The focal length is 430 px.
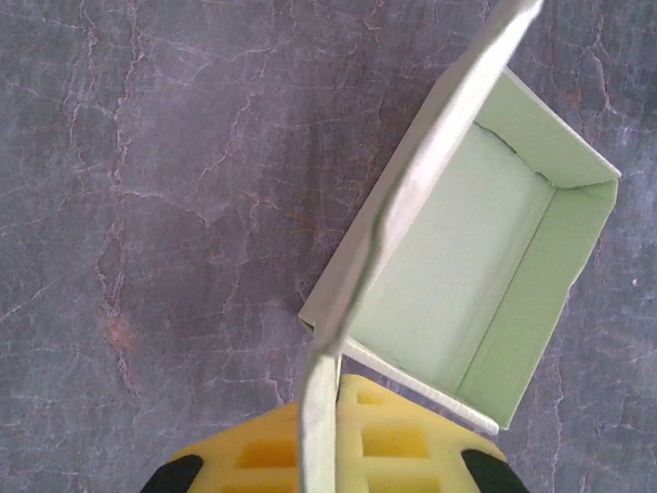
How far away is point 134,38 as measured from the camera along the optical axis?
187mm

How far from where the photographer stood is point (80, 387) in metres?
0.183

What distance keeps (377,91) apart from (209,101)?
8.6 cm

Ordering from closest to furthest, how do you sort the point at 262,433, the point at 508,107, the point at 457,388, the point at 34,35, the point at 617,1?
the point at 262,433 → the point at 34,35 → the point at 508,107 → the point at 457,388 → the point at 617,1

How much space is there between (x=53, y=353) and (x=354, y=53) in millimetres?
199

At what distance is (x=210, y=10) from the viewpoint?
19.7 centimetres

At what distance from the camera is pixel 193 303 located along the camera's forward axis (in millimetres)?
197

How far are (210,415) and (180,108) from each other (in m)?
0.143

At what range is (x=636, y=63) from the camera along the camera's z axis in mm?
275

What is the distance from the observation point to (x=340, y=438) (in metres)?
0.068

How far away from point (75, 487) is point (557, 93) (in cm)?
32.7

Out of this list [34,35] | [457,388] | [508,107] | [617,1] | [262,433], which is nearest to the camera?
[262,433]

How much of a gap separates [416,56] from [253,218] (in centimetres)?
12.4

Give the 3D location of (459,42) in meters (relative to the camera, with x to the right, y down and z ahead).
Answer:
(0.073, -0.114, 0.236)

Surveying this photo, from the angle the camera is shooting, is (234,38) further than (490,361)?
No

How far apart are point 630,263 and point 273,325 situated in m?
0.236

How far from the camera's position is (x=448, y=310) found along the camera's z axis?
232mm

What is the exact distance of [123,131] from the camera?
0.612 ft

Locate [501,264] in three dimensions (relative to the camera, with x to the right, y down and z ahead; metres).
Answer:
(0.098, 0.010, 0.241)

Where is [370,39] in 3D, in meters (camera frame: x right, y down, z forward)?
(0.022, -0.108, 0.221)

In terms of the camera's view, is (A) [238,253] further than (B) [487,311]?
No

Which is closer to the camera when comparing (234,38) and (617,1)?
(234,38)

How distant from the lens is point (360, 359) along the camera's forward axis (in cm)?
18.1
